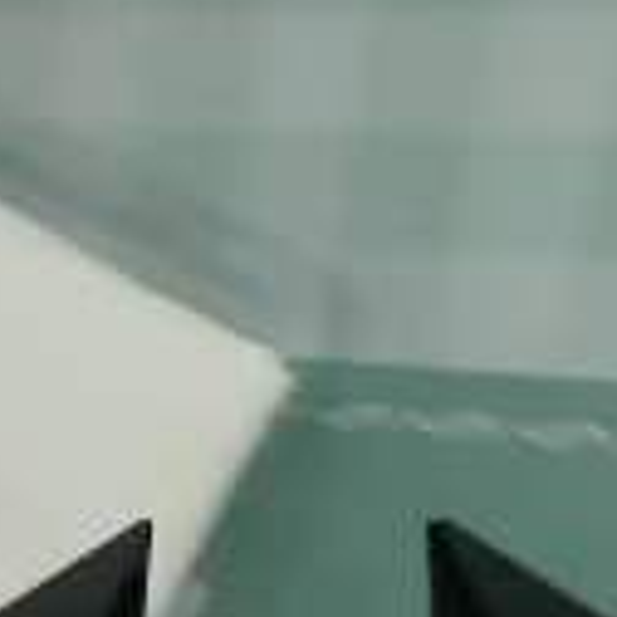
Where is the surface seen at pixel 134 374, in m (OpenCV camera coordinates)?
(-0.064, 0.024, 0.411)

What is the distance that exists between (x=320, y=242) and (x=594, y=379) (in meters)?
0.102

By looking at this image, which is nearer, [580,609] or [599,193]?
[580,609]

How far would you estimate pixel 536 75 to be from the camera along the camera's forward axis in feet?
1.169

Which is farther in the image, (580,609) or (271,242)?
(271,242)

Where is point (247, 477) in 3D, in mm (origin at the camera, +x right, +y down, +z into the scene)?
(-22, 61, 403)

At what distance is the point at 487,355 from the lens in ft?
1.214

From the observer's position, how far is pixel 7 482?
433mm

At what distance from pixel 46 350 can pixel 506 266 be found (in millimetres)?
175

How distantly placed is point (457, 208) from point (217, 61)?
3.92 inches

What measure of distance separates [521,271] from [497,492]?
7.4cm

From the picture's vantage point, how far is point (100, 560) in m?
0.171

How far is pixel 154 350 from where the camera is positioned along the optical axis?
1.337 feet

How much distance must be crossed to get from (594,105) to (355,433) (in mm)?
134

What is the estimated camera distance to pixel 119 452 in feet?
1.364

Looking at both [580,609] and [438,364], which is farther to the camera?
[438,364]

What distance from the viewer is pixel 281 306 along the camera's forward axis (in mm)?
393

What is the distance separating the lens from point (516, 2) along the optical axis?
0.356m

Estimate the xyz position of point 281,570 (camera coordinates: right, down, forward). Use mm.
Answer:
(-10, 94, 399)

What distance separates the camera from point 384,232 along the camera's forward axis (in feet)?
1.241

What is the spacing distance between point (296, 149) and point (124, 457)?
131mm
